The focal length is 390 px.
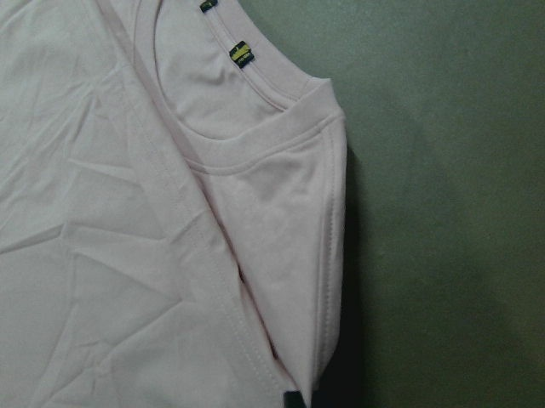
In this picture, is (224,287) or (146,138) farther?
(146,138)

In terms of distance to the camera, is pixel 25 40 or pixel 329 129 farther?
pixel 25 40

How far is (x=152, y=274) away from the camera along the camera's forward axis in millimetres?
236

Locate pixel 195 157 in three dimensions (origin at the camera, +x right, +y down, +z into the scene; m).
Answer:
(-0.048, -0.028, 0.240)

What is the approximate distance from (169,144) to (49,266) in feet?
0.390

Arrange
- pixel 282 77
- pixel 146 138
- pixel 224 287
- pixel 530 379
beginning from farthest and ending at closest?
1. pixel 146 138
2. pixel 282 77
3. pixel 224 287
4. pixel 530 379

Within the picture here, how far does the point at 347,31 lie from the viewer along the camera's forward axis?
221 millimetres

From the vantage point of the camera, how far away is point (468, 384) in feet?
0.569

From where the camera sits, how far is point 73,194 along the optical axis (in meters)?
0.267

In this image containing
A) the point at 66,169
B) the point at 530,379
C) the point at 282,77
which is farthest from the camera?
the point at 66,169

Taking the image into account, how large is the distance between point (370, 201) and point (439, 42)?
9.0 cm

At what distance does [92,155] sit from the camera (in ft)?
0.877

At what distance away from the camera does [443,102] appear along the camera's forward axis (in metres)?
0.197

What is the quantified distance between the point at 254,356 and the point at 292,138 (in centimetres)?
11.3

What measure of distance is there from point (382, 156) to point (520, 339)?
103 millimetres

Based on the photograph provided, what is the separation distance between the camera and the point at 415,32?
0.208 meters

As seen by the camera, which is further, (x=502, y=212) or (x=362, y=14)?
(x=362, y=14)

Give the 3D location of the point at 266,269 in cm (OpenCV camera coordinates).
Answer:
(-0.3, 3.4, 19.9)

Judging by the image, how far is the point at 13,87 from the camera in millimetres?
308

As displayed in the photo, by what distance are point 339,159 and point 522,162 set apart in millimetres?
83

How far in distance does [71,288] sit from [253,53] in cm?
18.9

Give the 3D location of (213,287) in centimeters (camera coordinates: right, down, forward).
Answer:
(-3.2, 4.6, 21.2)

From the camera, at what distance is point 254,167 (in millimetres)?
223
